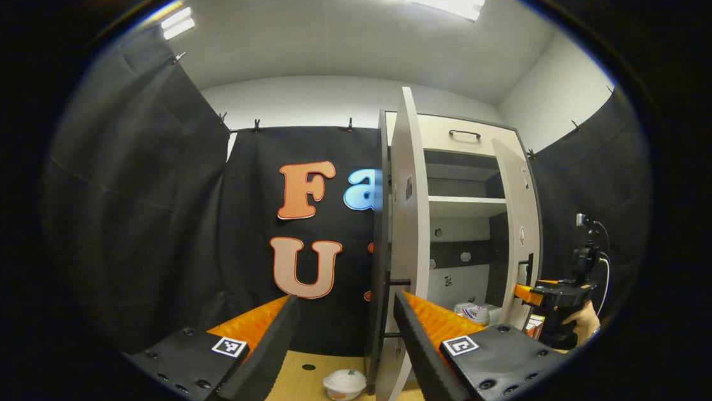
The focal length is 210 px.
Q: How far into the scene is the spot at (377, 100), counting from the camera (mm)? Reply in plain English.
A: That's 1840 mm.
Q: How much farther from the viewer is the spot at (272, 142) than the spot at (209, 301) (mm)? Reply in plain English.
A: Roughly 422 mm farther from the camera.
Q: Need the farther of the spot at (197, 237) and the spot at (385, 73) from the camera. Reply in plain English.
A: The spot at (385, 73) is more distant.
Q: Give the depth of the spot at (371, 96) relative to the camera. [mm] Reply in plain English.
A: It's 1853 mm away.
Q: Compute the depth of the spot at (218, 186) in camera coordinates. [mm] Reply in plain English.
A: It's 817 mm away.
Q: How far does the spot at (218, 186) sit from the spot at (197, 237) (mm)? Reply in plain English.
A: Roughly 315 mm in a straight line.
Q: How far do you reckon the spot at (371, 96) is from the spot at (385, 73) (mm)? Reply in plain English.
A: roughly 471 mm
